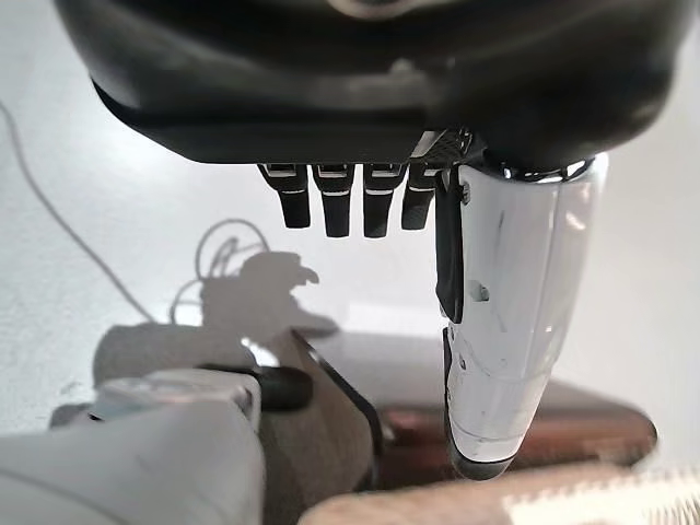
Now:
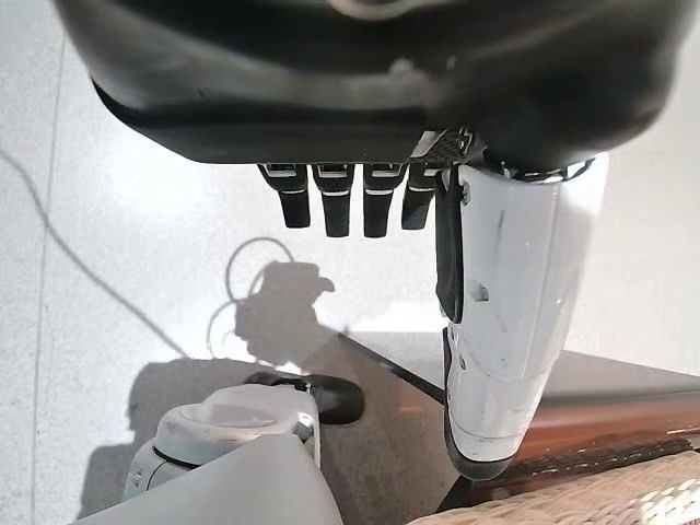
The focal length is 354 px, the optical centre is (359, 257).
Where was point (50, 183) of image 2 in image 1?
[32, 132]
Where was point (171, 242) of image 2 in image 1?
[147, 211]
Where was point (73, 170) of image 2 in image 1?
[58, 122]
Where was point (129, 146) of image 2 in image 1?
hidden
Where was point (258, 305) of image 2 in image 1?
[226, 287]
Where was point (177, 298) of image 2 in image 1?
[146, 267]
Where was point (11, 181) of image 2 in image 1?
out of view
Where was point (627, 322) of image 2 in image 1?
[583, 355]
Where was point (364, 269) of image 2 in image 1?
[338, 267]
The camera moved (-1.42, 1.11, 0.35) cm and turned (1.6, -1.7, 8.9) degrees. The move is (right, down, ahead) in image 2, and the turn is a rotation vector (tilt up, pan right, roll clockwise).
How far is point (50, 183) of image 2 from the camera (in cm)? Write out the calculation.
Match in image 1: (32, 132)
Lens distortion: small
Without the rotation = (32, 132) rotated by (-1.6, 1.7, -8.9) degrees = (39, 195)
Parallax in y = 195 - 183 = 12 px
Pixels from centre = 195 - 257 = -62 px
Depth = (focal length × move down - pixels from centre × move ahead) / parallax = (354 × 1.11 - (-62) × 0.35) / 12 = (392.94 - (-21.7)) / 12 = 414.64 / 12 = 34.6 cm
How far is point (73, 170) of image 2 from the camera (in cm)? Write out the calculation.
Match in image 1: (58, 122)
Lens distortion: small
Without the rotation = (58, 122) rotated by (-1.6, 1.7, -8.9) degrees = (62, 182)
Parallax in y = 182 - 170 = 12 px
Pixels from centre = 182 - 257 = -75 px
Depth = (focal length × move down - pixels from centre × move ahead) / parallax = (354 × 1.11 - (-75) × 0.35) / 12 = (392.94 - (-26.25)) / 12 = 419.19 / 12 = 34.9 cm
